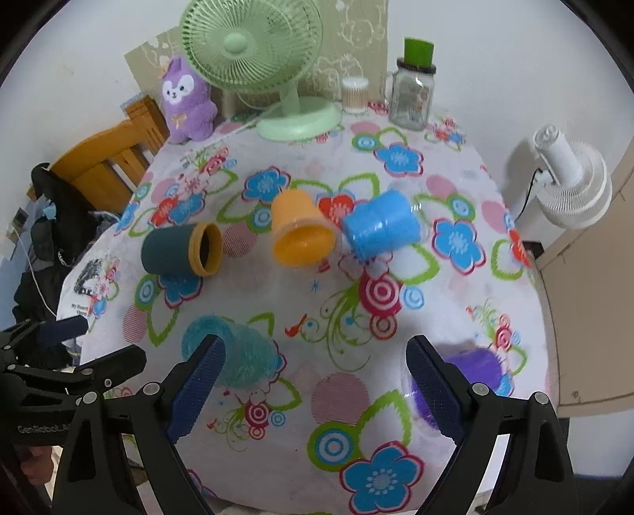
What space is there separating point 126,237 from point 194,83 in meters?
0.34

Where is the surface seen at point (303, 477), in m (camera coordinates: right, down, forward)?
(-0.012, 0.211, 0.183)

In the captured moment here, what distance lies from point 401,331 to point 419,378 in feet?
0.51

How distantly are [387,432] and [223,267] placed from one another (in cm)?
27.2

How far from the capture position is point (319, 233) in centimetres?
27.4

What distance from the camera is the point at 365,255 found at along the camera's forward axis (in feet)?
0.83

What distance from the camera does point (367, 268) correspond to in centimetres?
27.7

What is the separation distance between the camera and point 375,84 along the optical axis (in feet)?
1.39

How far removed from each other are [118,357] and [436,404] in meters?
0.17

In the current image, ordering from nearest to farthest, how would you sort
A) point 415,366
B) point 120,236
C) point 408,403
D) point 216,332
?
1. point 415,366
2. point 216,332
3. point 408,403
4. point 120,236

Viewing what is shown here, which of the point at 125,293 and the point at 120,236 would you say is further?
the point at 120,236

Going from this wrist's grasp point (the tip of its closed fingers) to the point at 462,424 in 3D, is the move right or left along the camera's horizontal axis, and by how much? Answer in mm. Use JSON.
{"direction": "right", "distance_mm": 47}

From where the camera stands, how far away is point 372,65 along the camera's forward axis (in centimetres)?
38.0

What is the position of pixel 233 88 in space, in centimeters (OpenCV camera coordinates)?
(-13.1, -29.3, 29.5)

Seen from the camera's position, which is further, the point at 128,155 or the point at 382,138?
the point at 128,155

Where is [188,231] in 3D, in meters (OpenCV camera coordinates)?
(-0.149, -0.046, 0.258)

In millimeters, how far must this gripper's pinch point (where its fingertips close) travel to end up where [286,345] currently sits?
130

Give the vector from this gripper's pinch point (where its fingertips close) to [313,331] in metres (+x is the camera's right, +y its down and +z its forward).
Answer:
(-0.003, 0.027, 0.124)

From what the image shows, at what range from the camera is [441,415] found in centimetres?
7.1

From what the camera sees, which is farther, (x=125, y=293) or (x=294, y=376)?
(x=125, y=293)

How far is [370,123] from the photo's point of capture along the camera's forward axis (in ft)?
1.35

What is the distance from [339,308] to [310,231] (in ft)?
0.31

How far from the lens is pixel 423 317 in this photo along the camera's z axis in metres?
0.24

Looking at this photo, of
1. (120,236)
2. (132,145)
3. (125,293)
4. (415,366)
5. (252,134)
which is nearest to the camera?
(415,366)

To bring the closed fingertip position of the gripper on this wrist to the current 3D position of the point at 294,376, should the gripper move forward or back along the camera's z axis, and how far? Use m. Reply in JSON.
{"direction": "forward", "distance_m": 0.104}

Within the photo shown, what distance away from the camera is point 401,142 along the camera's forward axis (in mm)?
378

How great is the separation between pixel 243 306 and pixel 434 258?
0.774 ft
